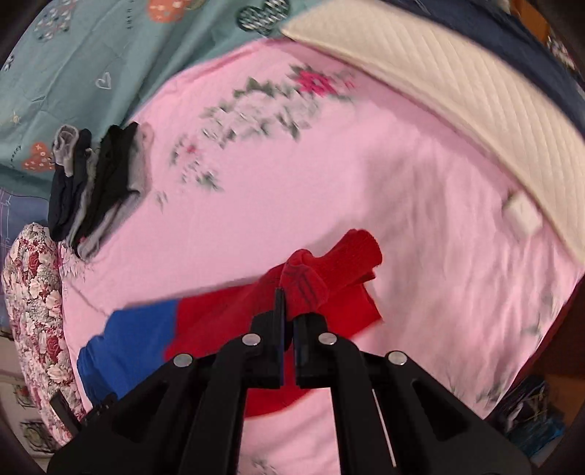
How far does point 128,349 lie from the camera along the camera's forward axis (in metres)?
0.258

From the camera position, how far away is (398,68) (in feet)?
0.749

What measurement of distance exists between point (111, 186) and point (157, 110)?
0.733 feet

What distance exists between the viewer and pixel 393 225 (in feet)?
0.744

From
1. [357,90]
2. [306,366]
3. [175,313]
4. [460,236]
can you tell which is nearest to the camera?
[306,366]

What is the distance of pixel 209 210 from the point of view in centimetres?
30.1

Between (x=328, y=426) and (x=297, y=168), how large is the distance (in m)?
0.303

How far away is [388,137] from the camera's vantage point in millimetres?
262

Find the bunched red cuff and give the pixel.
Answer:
(329,263)

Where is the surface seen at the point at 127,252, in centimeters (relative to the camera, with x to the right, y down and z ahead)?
(-30.2, 2.7, 33.6)

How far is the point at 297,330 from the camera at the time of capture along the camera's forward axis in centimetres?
8.7

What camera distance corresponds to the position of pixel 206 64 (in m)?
0.364

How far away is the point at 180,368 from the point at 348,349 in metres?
0.059

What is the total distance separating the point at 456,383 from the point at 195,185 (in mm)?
422

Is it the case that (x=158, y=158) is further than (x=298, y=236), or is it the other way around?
(x=158, y=158)

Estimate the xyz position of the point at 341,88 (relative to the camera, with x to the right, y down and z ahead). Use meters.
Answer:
(0.085, -0.250, 0.307)

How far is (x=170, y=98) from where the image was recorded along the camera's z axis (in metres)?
0.380

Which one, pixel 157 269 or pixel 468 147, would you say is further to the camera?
pixel 157 269
